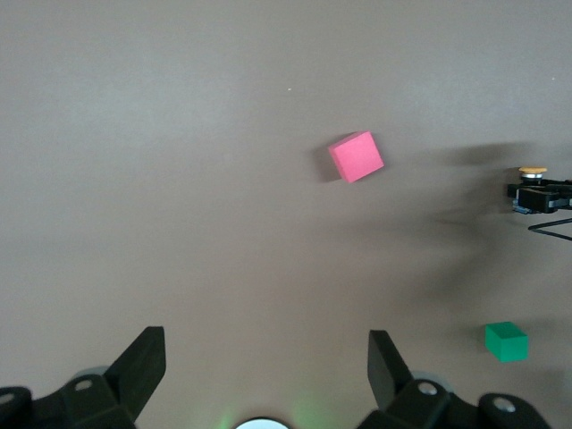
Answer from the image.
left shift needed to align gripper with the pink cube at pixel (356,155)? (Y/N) N
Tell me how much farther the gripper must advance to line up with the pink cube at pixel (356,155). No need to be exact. roughly 38 centimetres
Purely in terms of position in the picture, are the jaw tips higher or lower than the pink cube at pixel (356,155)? lower
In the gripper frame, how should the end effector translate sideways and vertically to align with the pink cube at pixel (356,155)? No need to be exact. right by 11 centimetres, then up by 13 centimetres
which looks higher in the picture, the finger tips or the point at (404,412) the finger tips
